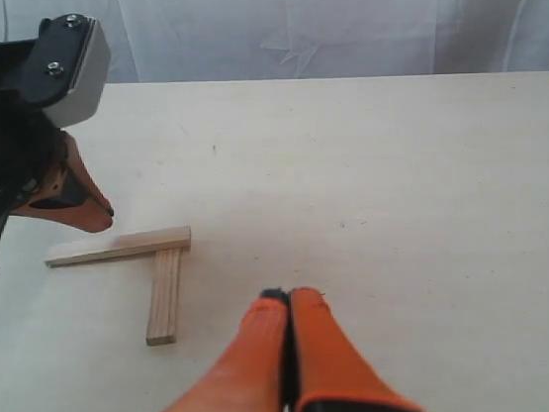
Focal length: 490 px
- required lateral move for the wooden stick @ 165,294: left
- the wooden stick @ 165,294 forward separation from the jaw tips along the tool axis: 20.0cm
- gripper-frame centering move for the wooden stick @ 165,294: left by 8.7cm and down by 11.5cm
